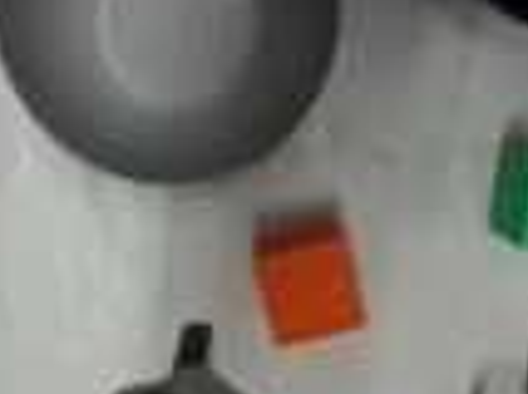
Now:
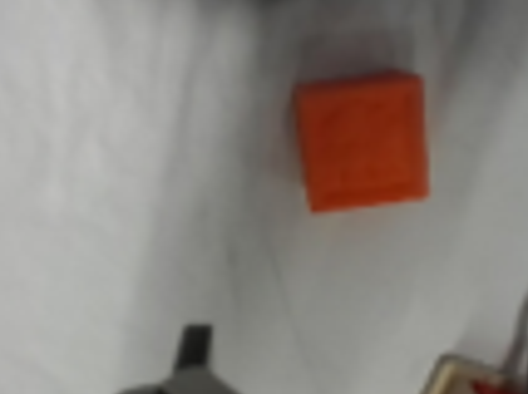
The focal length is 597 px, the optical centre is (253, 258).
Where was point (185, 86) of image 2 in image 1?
[166, 252]
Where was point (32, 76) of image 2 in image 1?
[44, 259]
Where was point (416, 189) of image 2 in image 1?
[358, 320]
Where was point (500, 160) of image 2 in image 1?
[430, 278]
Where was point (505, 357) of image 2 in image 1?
out of view
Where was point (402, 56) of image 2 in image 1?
[335, 211]
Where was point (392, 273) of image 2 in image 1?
[357, 379]
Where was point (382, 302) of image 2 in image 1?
out of view
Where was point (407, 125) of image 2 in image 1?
[341, 273]
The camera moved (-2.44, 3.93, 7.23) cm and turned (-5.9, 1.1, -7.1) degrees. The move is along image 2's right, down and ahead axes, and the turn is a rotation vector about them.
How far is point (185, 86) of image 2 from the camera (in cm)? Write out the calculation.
Same point in image 1: (166, 252)
Lens distortion: small
With the camera's turn undone = (166, 252) rotated by (5.9, -1.1, 7.1) degrees = (159, 179)
Shift in y = 179 - 86 = 93 px
Pixels from centre = 179 - 258 = -79 px
Depth = (focal length · move down - pixels from centre · move ahead) / shift = (597 · 3.93 - (-79) · 7.23) / 93 = (2346.21 - (-571.17)) / 93 = 2917.38 / 93 = 31.4 cm
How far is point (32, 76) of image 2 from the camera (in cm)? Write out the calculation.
Same point in image 1: (44, 259)
Lens distortion: small
With the camera's turn undone = (44, 259) rotated by (5.9, -1.1, 7.1) degrees = (35, 170)
Shift in y = 170 - 76 = 94 px
Pixels from centre = 170 - 258 = -88 px
Depth = (focal length · move down - pixels from centre · move ahead) / shift = (597 · 3.93 - (-88) · 7.23) / 94 = (2346.21 - (-636.24)) / 94 = 2982.45 / 94 = 31.7 cm
